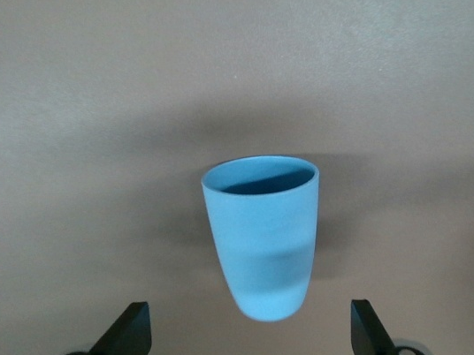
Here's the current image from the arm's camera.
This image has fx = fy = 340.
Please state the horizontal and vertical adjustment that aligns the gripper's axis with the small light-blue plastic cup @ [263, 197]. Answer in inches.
right by 0.2 inches and up by 1.8 inches
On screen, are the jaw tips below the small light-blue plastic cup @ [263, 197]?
yes
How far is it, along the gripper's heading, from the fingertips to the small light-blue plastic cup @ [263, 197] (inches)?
1.8 inches
